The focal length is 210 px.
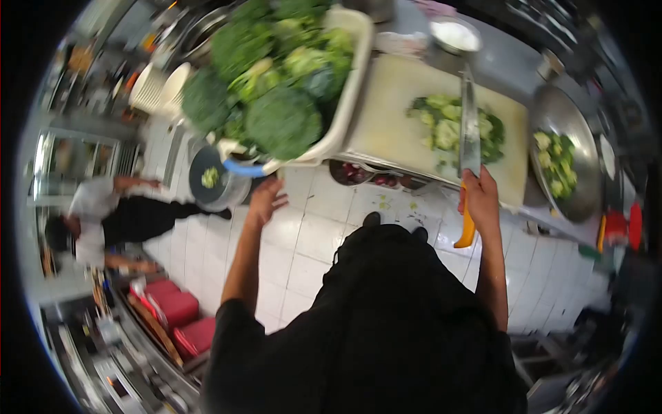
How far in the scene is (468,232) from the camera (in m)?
0.349

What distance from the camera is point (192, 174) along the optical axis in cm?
98.4

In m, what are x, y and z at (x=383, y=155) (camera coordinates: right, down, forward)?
(0.112, -0.133, 0.491)

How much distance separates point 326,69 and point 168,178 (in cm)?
235.3

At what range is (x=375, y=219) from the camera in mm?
1334

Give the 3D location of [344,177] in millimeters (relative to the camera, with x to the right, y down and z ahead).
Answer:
(33, -159, 1024)

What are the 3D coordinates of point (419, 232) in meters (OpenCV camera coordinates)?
(0.505, 0.135, 1.223)

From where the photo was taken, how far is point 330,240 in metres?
1.399

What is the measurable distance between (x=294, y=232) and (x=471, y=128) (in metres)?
1.294

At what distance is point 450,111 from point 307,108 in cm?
32.7

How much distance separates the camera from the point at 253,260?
43.0 centimetres

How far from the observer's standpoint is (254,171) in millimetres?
366

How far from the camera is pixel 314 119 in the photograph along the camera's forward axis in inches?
12.03

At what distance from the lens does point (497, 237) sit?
0.288 m

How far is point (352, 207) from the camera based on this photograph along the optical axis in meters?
1.370
